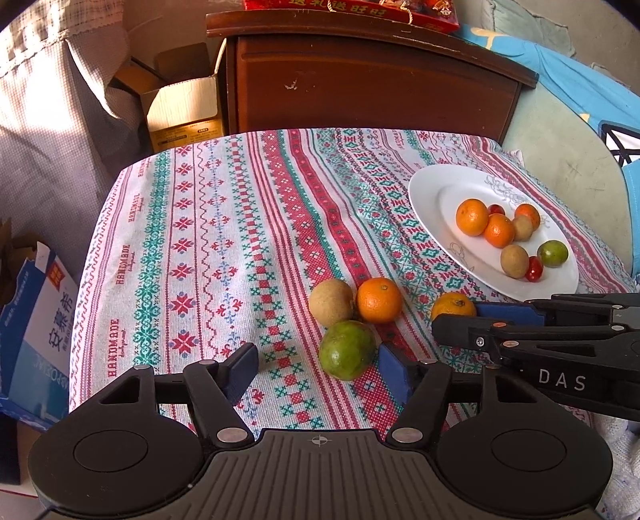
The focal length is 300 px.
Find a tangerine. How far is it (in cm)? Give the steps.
Location: (379, 300)
Opposite edges: (355, 303), (402, 297)
Apparent size = sqrt((402 - 355)^2 + (303 - 297)^2) = 47 px
Real size: about 2.9 cm
Depth = focal length * real size / apparent size = 300 * 2.9 / 47 = 18.5 cm
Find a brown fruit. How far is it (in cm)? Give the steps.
Location: (331, 302)
Opposite edges: (309, 310), (353, 294)
Apparent size = sqrt((353 - 309)^2 + (310 - 294)^2) = 47 px
Real size: about 2.7 cm
Depth = focal length * real size / apparent size = 300 * 2.7 / 47 = 17.2 cm
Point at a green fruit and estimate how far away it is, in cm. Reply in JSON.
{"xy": [347, 349], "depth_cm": 14.5}
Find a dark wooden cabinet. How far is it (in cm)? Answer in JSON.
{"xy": [372, 80], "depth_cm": 31.1}
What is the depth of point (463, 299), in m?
0.172
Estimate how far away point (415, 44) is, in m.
0.266
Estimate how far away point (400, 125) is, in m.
0.370
